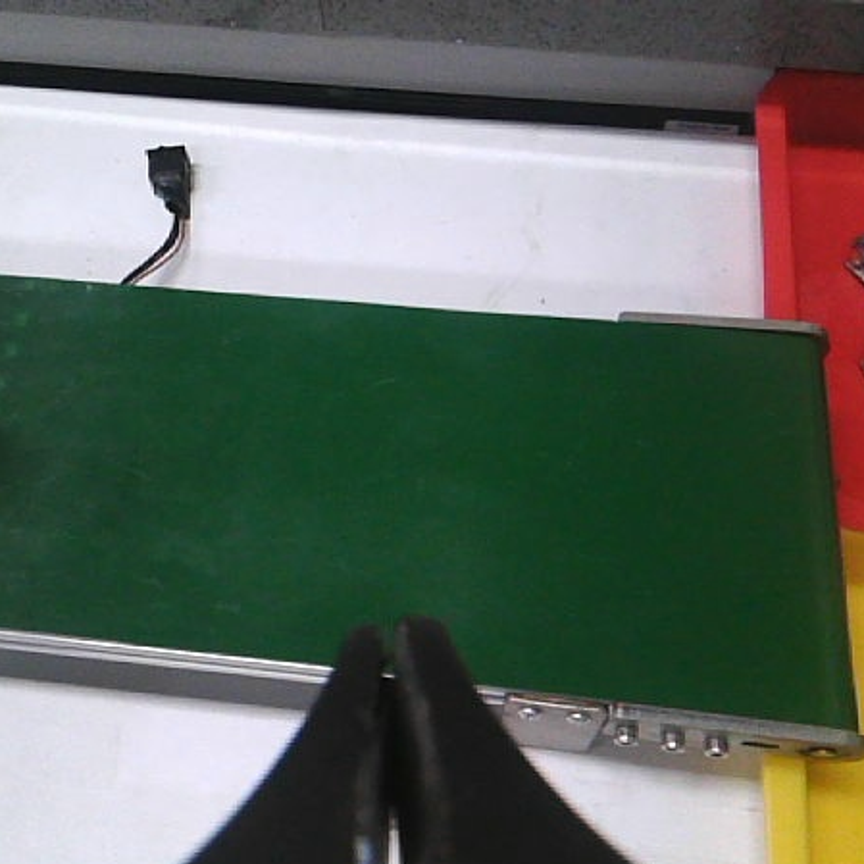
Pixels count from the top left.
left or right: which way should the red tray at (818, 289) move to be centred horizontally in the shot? left
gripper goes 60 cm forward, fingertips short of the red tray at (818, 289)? no
